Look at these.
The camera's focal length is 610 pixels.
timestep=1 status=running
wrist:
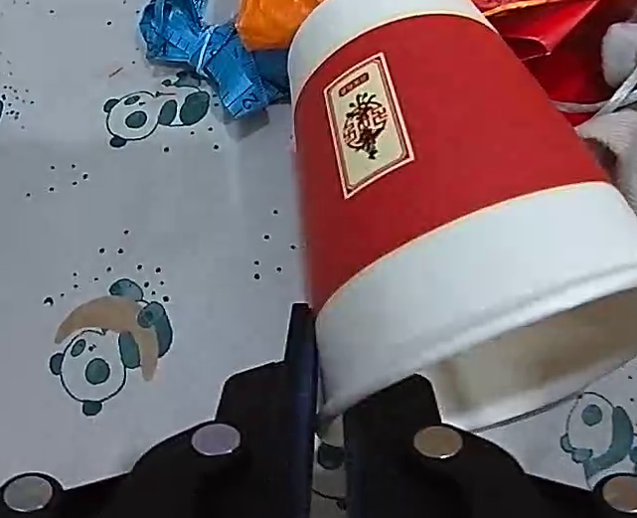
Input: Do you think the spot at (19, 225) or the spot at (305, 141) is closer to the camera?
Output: spot at (305, 141)
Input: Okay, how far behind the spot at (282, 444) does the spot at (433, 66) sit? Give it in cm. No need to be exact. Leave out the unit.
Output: 3
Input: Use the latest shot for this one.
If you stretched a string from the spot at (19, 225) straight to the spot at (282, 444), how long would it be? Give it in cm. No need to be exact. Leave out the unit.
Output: 13
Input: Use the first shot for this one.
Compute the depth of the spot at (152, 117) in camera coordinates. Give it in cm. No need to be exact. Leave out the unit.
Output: 18
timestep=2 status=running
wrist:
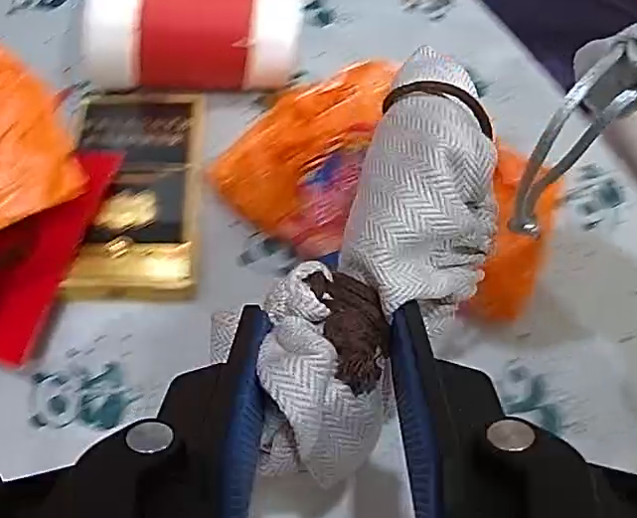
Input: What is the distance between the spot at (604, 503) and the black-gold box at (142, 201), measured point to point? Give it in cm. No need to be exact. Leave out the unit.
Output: 19
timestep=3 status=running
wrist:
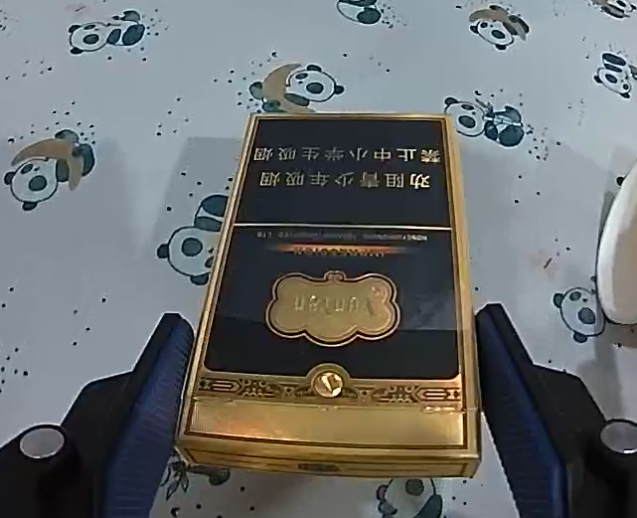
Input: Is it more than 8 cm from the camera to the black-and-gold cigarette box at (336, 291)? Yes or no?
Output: Yes.
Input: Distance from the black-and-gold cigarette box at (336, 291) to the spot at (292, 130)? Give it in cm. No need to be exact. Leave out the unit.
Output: 5
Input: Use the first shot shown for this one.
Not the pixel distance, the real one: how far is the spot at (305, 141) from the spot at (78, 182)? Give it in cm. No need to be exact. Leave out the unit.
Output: 9
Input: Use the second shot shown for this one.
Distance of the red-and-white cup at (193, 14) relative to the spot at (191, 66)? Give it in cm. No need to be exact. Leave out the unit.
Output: 2
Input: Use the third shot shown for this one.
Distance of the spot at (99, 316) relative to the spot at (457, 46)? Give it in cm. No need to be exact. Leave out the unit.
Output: 20
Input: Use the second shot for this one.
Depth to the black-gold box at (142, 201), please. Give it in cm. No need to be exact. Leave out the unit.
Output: 22
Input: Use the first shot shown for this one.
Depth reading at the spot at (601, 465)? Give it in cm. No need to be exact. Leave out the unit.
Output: 14
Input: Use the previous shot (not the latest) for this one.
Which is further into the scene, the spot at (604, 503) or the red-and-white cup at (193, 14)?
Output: red-and-white cup at (193, 14)
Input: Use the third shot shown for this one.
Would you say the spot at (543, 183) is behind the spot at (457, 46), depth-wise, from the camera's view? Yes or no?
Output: No.
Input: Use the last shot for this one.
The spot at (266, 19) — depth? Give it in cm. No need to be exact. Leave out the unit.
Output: 26
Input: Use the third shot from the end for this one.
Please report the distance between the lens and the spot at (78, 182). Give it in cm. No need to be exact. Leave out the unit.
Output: 17
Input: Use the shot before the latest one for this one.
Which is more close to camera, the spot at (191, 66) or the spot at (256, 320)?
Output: spot at (256, 320)
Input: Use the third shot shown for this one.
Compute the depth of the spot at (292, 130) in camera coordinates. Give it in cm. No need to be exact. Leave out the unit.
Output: 15
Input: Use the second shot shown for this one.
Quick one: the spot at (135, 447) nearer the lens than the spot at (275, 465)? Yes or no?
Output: Yes.
